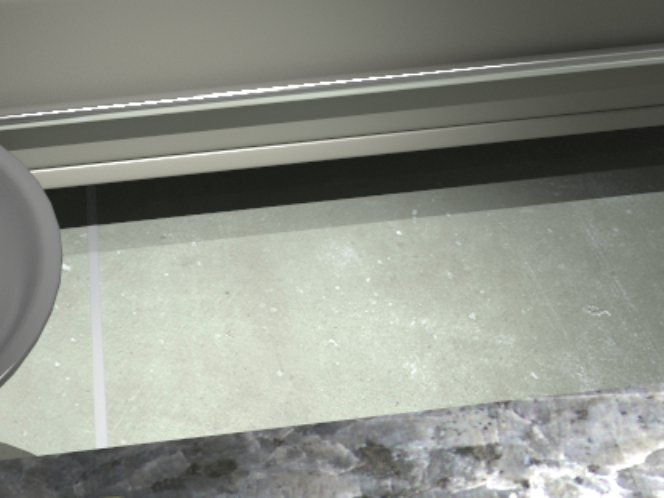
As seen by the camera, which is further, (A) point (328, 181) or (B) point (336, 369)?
(A) point (328, 181)

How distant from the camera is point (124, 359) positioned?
269cm

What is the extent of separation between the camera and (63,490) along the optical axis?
1021 mm

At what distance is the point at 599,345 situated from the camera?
2.70 m

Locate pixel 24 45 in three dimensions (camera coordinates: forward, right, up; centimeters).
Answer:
(253, -55, 36)

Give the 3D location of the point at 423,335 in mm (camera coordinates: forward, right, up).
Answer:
(2733, 175, -167)

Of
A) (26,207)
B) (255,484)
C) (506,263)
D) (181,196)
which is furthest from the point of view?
(181,196)

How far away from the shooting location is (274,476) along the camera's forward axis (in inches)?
40.5

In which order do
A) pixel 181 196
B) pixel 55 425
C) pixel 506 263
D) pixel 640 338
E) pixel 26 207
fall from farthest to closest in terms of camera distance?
pixel 181 196
pixel 506 263
pixel 640 338
pixel 55 425
pixel 26 207

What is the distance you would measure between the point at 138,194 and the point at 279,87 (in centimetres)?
62

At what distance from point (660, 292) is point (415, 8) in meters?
0.75

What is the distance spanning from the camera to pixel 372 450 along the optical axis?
3.45 ft

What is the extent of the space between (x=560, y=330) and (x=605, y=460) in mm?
1715

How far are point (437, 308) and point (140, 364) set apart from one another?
0.59 m

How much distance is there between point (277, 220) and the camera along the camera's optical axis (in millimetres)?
3069

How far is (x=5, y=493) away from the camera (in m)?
1.02

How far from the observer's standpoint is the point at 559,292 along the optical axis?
284cm

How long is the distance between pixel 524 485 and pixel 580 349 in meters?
1.70

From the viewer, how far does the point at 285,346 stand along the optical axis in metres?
2.71

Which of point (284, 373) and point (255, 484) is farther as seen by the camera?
point (284, 373)

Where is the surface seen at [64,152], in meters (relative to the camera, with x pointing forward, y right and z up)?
(2.77, -0.52, 0.19)

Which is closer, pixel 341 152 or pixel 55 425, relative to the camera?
pixel 55 425

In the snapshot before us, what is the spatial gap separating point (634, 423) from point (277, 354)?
5.44 ft
